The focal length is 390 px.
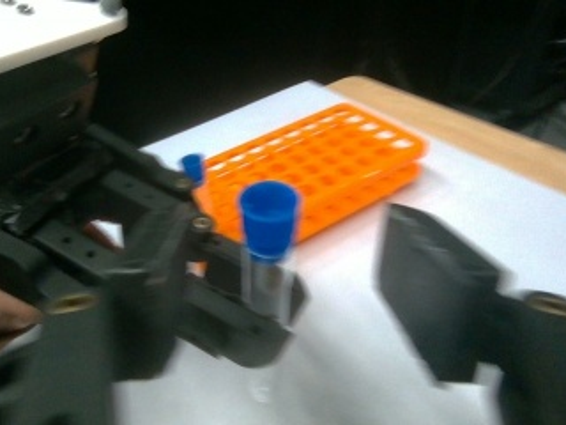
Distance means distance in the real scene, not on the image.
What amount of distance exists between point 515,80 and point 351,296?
56.84 inches

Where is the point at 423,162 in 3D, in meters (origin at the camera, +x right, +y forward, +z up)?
(0.151, 0.431, 0.055)

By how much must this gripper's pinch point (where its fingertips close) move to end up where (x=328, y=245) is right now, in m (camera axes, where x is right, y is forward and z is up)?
(0.041, 0.239, -0.023)

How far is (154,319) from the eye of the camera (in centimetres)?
7.1

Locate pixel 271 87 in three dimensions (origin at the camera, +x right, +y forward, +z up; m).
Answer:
(-0.042, 1.309, 0.424)

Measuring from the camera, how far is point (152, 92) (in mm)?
996

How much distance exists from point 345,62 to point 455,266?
1627 millimetres

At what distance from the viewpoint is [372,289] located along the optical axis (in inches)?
12.28

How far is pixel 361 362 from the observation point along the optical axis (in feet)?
0.879

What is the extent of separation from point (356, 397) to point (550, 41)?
1.603m

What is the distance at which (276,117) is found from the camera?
1.771 feet

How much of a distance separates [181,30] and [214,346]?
3.450 ft

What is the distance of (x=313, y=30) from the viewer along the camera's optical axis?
1.365 m

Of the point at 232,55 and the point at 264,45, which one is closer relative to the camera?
the point at 232,55

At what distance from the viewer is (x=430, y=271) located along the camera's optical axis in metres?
0.082

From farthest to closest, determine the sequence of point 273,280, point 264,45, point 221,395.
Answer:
1. point 264,45
2. point 221,395
3. point 273,280

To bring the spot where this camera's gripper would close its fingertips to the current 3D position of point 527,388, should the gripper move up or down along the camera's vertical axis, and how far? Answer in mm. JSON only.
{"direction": "down", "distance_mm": 20}

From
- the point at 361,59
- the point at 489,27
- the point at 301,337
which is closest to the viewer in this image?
the point at 301,337

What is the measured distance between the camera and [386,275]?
101 millimetres

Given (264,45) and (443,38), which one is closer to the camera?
(264,45)

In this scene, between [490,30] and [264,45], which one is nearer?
[264,45]

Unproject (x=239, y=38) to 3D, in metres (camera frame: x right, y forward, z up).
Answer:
(-0.131, 1.143, 0.523)

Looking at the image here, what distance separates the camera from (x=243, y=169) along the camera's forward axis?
377mm

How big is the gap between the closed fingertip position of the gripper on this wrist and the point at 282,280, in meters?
0.015

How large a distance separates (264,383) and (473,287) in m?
0.218

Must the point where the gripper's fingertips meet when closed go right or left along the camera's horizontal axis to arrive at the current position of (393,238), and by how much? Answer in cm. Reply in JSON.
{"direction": "right", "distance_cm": 2.8}

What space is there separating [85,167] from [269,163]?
23.6cm
